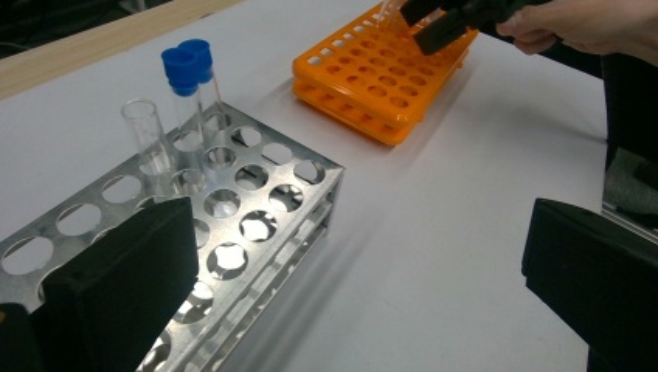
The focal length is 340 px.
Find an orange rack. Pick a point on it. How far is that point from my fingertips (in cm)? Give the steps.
Where the fingertips would meet: pixel (357, 208), depth ≈ 11.4 cm
Orange rack: pixel (368, 81), depth ≈ 31.1 cm
Ahead = object depth - fingertip depth = 31.1 - 11.4 = 19.7 cm
Right of the fingertips ≈ 2.7 cm
Down from the fingertips ≈ -10.4 cm
Distance = √(ahead² + right² + down²) = √(19.7² + 2.7² + (-10.4)²) = 22.4 cm
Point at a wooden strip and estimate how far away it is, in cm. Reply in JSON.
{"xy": [42, 64], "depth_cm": 36.6}
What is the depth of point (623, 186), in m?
1.306
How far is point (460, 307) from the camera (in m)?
0.240
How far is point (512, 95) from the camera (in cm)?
42.0
